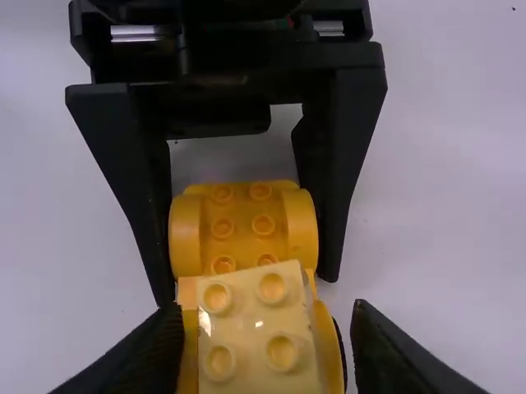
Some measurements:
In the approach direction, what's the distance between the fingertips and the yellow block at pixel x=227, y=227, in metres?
Approximately 0.037 m
